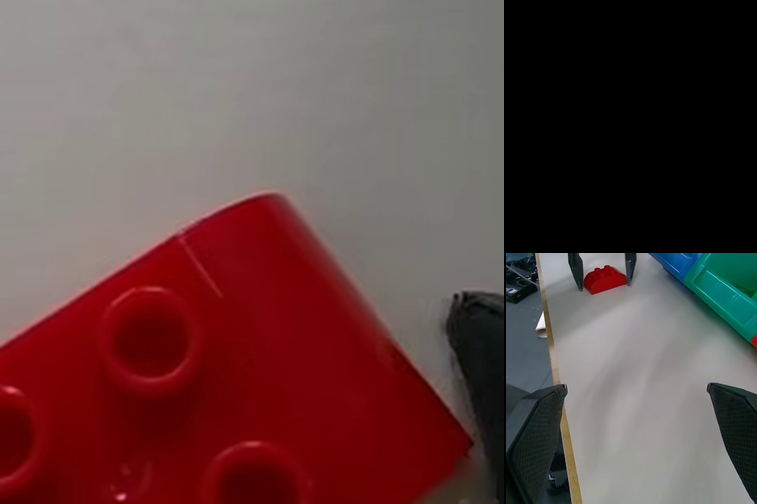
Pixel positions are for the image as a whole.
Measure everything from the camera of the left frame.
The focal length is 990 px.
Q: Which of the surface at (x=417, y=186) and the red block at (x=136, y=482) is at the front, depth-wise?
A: The red block at (x=136, y=482).
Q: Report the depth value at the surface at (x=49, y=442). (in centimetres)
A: About 8.4 cm.
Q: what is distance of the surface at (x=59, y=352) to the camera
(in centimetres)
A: About 8.6 cm.
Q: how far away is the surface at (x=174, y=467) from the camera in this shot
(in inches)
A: About 3.4 in.
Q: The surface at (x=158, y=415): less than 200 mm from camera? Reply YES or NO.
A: YES.
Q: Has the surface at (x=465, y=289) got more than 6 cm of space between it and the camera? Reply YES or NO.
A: YES.
